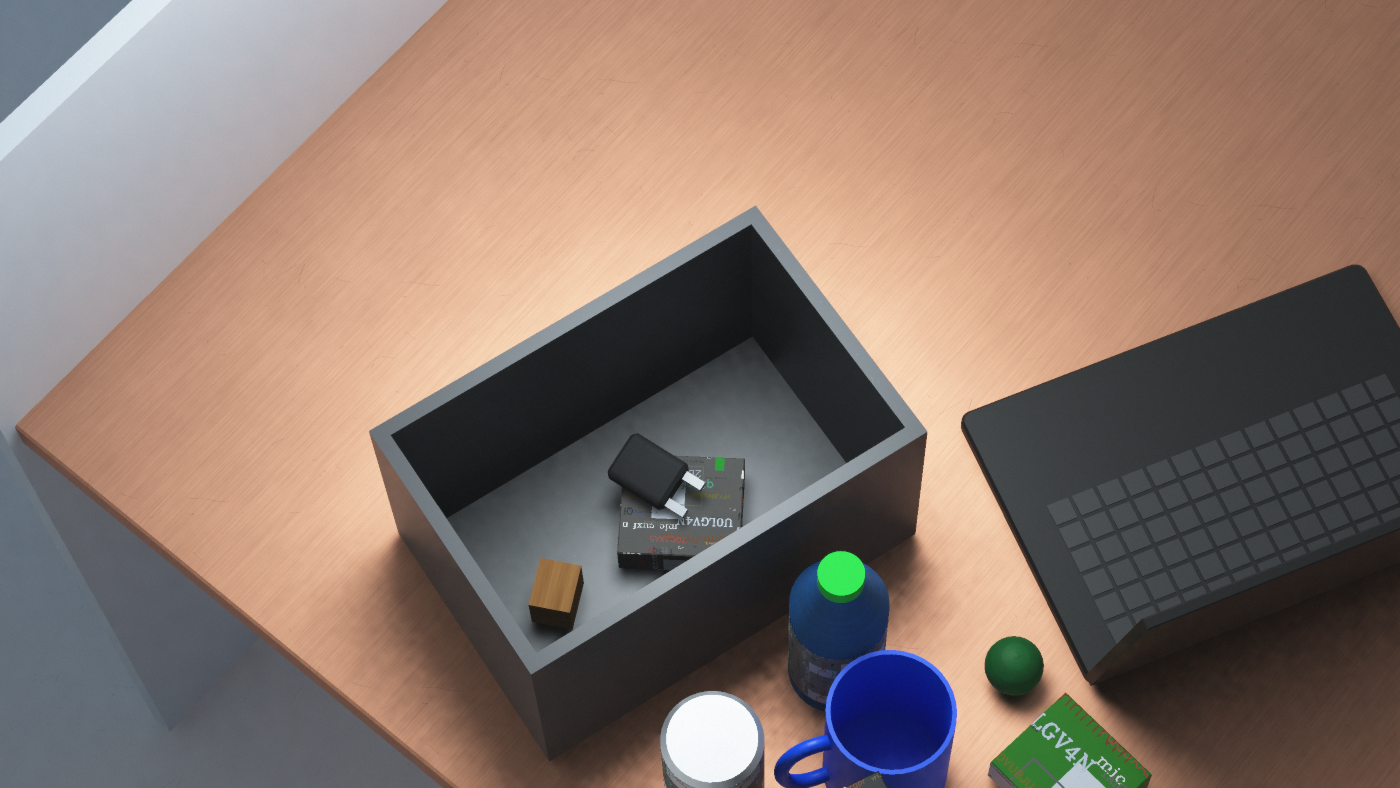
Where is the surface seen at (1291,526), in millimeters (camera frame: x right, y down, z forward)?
(408, 91, 2018)

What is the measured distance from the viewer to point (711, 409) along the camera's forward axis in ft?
6.812

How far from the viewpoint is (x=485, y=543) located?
2.036m

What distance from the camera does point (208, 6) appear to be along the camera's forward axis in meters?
1.955

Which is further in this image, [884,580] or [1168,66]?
[1168,66]

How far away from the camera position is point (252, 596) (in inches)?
79.73

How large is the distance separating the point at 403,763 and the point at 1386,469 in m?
1.003

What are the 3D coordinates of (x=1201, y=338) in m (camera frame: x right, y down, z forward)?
(0.357, -0.040, 2.083)

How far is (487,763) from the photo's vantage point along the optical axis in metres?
1.970

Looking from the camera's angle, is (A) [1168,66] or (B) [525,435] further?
(A) [1168,66]

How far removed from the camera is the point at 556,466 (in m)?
2.060

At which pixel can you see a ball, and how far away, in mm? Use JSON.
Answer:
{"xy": [1014, 665], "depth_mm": 1951}

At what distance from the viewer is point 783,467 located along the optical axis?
2.056 metres

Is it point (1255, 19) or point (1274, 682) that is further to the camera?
point (1255, 19)

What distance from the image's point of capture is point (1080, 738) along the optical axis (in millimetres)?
1938

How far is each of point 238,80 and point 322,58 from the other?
0.097m

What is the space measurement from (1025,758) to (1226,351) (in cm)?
34.6

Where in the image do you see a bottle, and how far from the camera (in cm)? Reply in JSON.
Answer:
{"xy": [833, 622], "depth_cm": 186.0}

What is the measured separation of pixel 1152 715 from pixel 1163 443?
0.197 metres
